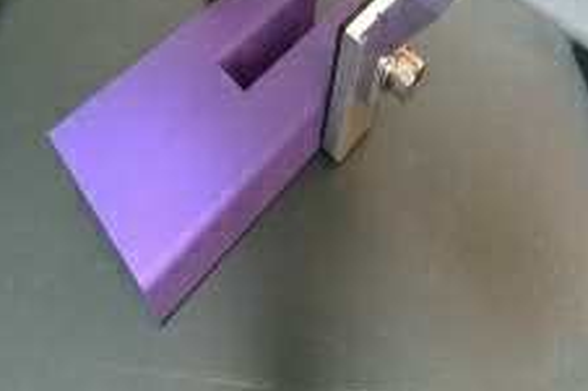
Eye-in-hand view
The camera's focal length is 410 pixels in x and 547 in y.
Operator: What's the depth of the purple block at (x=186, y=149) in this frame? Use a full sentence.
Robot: The estimated depth of the purple block at (x=186, y=149) from the camera is 126 mm.
